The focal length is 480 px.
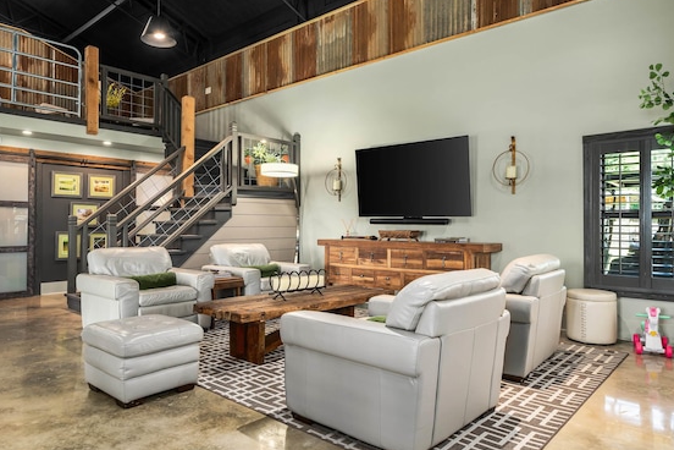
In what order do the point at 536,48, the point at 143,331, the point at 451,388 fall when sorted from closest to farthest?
the point at 451,388, the point at 143,331, the point at 536,48

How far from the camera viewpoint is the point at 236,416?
2813 mm

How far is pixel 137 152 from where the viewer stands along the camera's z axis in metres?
8.71

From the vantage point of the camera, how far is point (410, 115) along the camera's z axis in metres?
6.40

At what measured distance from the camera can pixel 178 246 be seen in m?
6.17

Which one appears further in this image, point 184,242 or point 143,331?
point 184,242

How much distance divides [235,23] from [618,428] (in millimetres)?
8637

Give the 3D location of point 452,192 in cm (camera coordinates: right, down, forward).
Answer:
(138, -39, 581)

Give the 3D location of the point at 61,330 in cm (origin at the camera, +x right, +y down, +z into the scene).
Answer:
(-290, 111, 502)

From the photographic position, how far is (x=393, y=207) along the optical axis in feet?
20.9

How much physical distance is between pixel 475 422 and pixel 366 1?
5784 mm

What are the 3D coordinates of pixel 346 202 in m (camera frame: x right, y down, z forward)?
(0.13, -0.33, 7.13)

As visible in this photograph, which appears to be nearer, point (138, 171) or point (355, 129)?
point (355, 129)

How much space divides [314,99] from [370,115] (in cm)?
112

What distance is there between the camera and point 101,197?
834 cm

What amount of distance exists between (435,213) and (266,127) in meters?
3.59

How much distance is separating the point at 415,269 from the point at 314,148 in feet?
9.34

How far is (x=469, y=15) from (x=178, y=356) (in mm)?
4944

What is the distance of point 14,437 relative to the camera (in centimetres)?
250

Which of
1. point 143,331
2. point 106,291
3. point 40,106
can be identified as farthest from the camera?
point 40,106

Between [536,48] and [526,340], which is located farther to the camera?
[536,48]

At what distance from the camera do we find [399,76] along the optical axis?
6475mm

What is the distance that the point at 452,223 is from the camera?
5.96 meters
